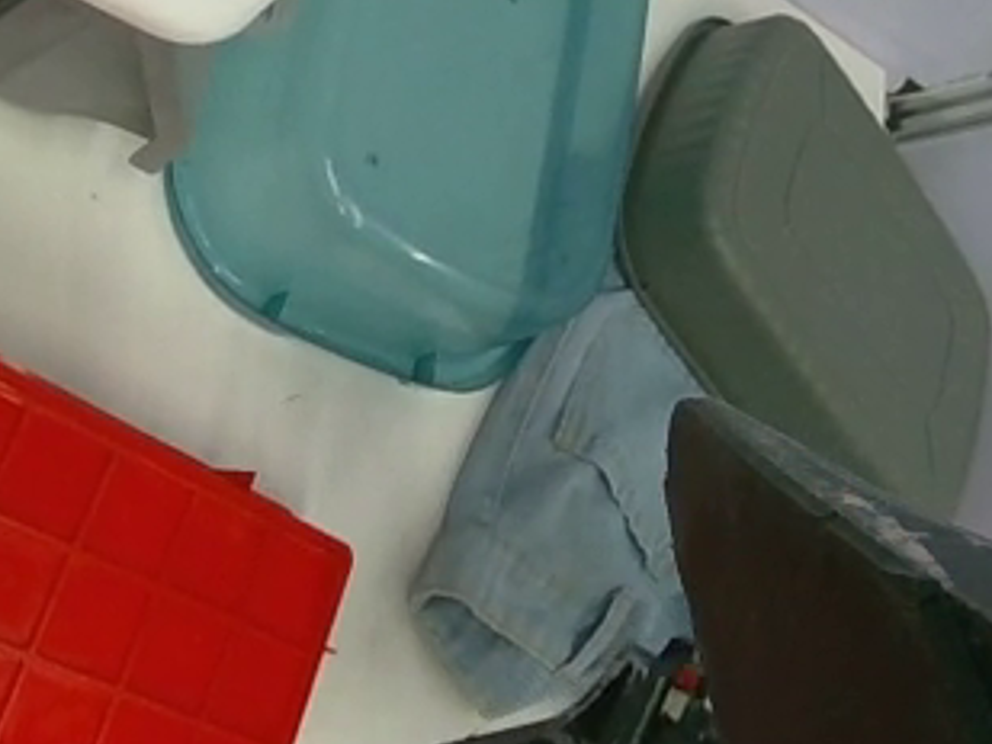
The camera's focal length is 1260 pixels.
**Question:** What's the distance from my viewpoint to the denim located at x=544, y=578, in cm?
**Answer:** 65.3

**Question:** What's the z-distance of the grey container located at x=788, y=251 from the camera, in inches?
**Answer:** 29.5

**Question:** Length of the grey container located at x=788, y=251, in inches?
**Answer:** 13.6

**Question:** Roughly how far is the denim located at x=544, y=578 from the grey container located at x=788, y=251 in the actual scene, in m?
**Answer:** 0.256

